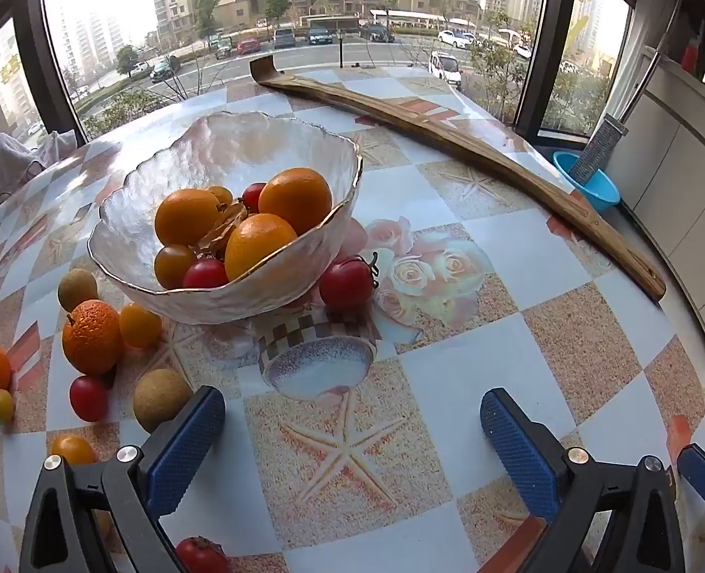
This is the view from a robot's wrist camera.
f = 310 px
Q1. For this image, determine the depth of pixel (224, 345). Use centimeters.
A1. It's about 12.6 cm away.

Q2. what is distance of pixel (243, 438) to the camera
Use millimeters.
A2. It's roughly 103 mm from the lens.

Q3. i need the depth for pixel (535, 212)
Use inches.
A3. 6.9 in or so.

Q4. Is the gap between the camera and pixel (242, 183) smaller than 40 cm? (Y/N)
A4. Y.

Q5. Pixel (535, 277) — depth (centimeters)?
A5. I'd say 14.6 cm.

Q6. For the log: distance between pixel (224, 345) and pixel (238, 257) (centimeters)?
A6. It comes to 4.1 cm.

